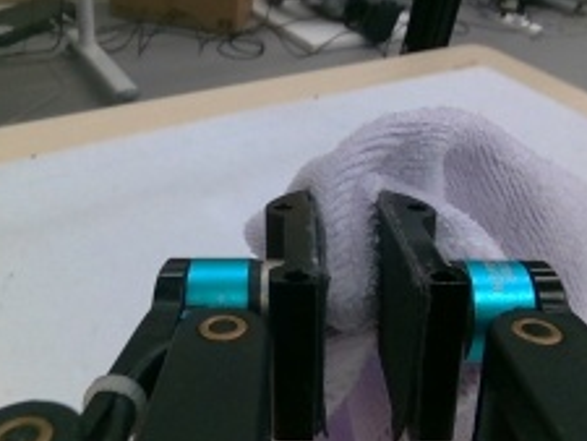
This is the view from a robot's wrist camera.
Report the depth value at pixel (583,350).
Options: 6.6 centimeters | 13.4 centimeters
6.6 centimeters
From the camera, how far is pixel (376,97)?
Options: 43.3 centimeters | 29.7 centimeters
43.3 centimeters
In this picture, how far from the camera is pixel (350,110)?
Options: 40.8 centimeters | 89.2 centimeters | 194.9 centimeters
40.8 centimeters
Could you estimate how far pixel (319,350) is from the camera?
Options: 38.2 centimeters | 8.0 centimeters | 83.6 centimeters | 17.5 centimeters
8.0 centimeters
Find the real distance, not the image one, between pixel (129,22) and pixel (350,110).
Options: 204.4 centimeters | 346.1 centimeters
204.4 centimeters
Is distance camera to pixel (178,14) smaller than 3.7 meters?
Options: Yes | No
Yes
